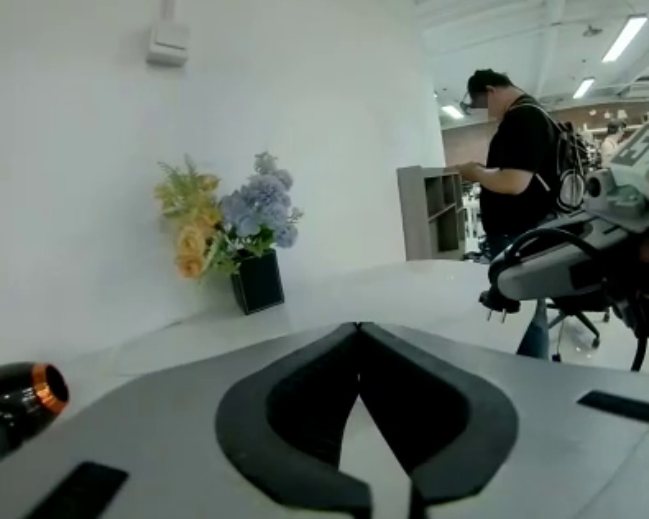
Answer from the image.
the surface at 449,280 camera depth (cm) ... 53.3
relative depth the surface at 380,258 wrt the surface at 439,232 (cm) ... -53.8
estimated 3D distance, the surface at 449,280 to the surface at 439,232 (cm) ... 122.7
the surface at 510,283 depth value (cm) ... 15.4
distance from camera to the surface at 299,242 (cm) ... 73.2
